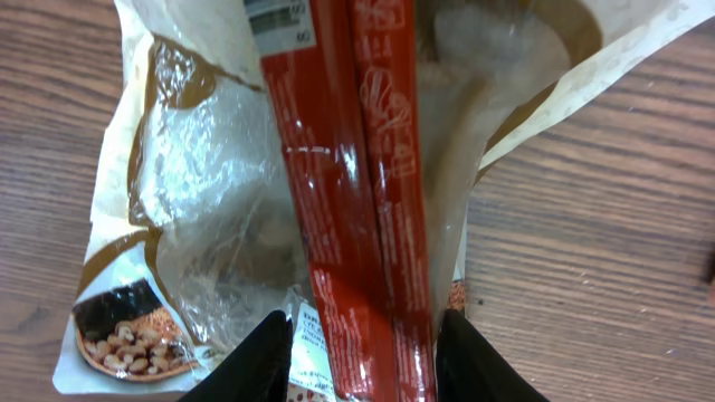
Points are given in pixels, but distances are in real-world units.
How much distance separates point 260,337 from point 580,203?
0.10m

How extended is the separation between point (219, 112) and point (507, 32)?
8.4 centimetres

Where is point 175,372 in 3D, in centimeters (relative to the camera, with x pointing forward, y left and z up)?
(13.1, 6.7, -6.2)

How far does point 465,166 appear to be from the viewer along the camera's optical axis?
10.4 cm

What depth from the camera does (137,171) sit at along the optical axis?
4.63 inches

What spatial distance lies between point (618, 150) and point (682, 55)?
0.090 ft

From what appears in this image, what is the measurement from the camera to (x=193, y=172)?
11.7 cm

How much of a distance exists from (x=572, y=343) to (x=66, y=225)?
0.683 ft

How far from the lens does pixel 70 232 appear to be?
0.14 m

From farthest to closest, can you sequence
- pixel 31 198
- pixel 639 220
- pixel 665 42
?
pixel 31 198
pixel 639 220
pixel 665 42

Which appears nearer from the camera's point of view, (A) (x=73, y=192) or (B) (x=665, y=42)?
(B) (x=665, y=42)

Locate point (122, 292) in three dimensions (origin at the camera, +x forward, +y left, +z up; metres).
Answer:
(0.128, 0.084, -0.032)

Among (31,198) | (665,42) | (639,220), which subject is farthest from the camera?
(31,198)

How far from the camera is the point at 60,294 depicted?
0.16 m

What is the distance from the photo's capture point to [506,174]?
0.11m

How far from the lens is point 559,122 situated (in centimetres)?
10.5

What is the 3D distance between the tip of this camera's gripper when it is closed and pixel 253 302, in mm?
45

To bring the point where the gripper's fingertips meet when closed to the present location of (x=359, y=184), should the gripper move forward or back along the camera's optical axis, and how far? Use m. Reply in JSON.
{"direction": "back", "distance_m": 0.022}

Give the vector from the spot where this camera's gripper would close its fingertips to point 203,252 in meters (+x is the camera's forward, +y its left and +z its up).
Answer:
(0.029, 0.052, 0.016)

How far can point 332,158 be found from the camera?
7.2 centimetres

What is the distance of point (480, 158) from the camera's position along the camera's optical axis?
0.11 m

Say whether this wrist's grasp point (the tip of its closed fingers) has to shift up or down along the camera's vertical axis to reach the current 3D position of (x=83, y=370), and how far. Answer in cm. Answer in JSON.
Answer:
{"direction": "down", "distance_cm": 2.6}

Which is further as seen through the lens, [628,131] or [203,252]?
[203,252]

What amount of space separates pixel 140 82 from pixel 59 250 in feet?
0.30

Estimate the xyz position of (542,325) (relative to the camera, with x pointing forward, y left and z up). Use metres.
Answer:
(0.143, -0.073, -0.049)

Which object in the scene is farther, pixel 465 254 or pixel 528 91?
pixel 465 254

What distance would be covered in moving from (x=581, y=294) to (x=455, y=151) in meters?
0.08
